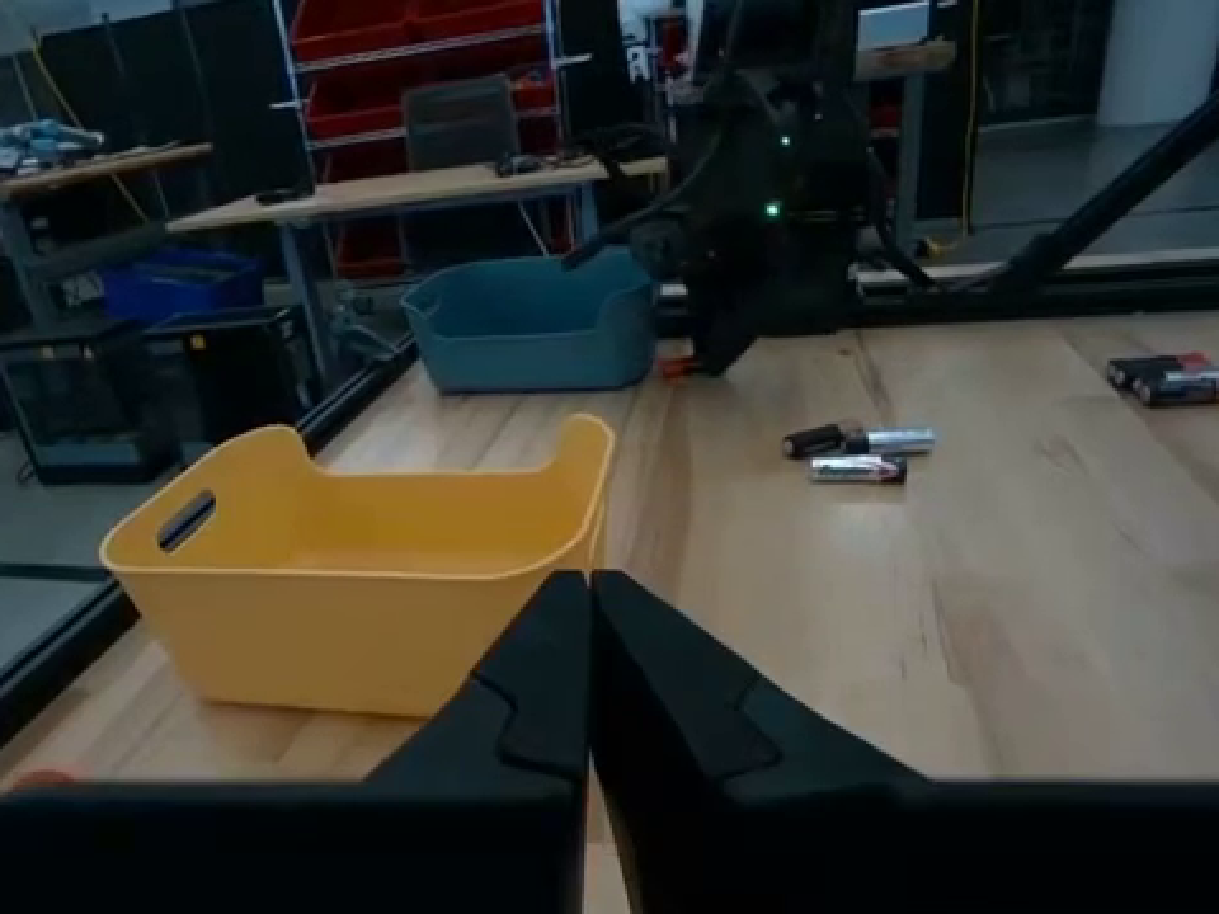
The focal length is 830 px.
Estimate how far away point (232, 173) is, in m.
3.950
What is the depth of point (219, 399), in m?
2.576
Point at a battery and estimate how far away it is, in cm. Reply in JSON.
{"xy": [864, 468], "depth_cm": 45.7}
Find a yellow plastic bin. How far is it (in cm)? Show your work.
Location: (333, 597)
Edges: (121, 578), (598, 562)
Size in pixels = √((598 - 121)² + (578 - 562)²) = 477 px
Physical size ≈ 18.5 cm
Distance from the camera = focal length · physical size / size in pixels = 830 · 18.5 / 477 = 32.2 cm
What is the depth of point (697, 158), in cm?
48.7
